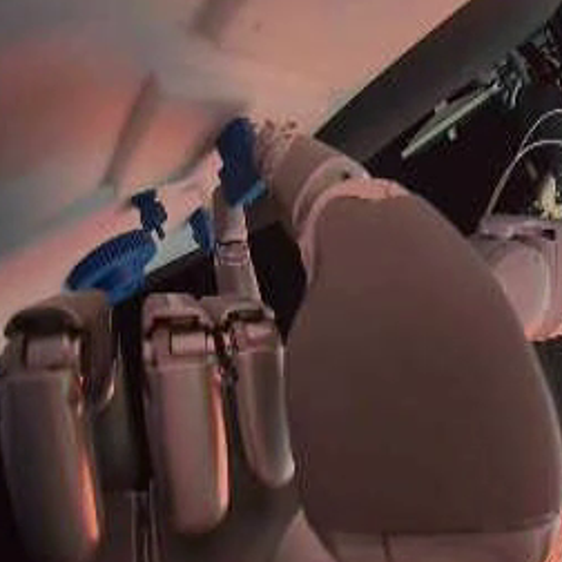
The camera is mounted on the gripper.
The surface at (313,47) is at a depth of eleven centimetres.
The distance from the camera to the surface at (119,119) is eight centimetres.
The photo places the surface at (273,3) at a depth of seven centimetres.
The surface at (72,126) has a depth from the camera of seven centimetres.
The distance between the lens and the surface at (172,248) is twenty-seven centimetres.
